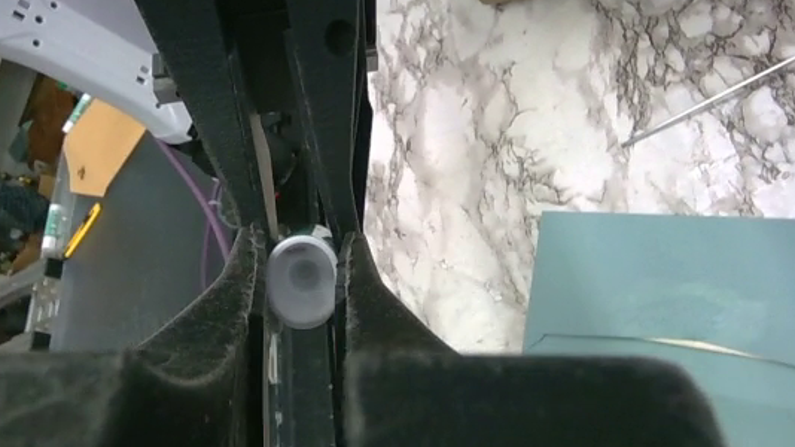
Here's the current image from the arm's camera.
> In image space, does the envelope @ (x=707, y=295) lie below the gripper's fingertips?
Yes.
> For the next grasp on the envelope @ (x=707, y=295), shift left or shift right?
Right.
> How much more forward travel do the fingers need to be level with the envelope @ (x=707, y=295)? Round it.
~9 cm.
